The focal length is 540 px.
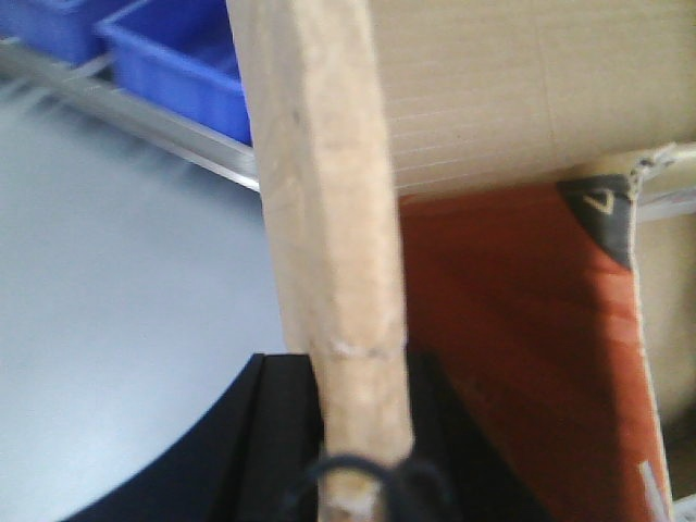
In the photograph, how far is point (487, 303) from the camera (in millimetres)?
206

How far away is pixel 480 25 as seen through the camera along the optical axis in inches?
10.63

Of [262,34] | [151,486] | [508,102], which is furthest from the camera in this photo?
[508,102]

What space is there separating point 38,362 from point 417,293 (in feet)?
3.955

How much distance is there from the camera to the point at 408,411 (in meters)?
0.082

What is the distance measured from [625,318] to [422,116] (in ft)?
0.490

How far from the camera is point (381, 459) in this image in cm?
7.7

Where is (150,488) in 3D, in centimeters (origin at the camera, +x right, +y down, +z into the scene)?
(-2.3, 3.2, 6.9)

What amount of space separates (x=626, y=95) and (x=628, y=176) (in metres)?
0.196

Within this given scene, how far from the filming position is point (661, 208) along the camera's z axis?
270 millimetres

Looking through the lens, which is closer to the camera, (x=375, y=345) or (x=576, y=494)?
(x=375, y=345)

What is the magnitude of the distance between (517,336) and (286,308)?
3.60 inches

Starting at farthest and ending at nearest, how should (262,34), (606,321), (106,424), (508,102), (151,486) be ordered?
1. (106,424)
2. (508,102)
3. (606,321)
4. (262,34)
5. (151,486)

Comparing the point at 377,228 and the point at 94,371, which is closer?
the point at 377,228

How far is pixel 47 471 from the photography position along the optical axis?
3.549 ft

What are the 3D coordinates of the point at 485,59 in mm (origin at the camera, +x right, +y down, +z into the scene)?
(76, -90, 271)

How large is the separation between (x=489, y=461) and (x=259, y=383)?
41 millimetres

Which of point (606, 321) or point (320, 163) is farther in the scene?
point (606, 321)

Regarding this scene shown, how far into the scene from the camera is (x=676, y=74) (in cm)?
29.5

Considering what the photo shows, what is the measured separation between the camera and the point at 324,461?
7.8 centimetres

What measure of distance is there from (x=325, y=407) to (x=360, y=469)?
0.45 inches

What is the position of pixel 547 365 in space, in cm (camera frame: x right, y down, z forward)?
(6.9, 4.1, 17.5)

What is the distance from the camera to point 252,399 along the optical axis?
0.301 feet
